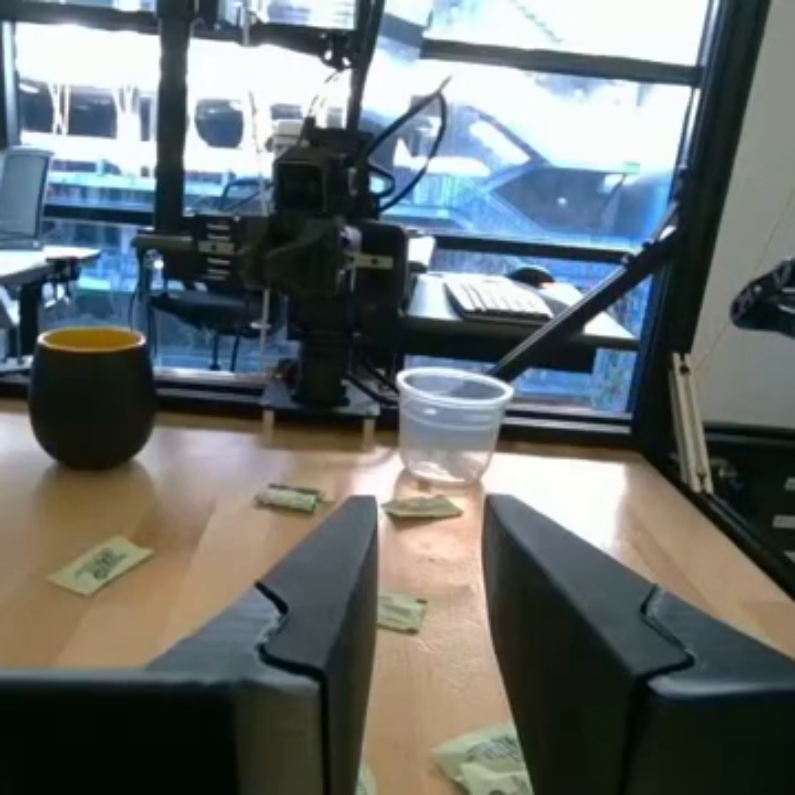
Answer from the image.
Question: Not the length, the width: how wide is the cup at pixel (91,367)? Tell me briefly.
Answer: 10.0 centimetres or so.

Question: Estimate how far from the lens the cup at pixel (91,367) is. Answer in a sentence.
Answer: The cup at pixel (91,367) sits about 56.9 centimetres away.

